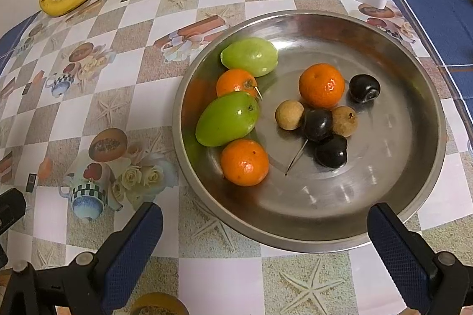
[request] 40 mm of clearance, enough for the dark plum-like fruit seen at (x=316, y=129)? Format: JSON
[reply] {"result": true}
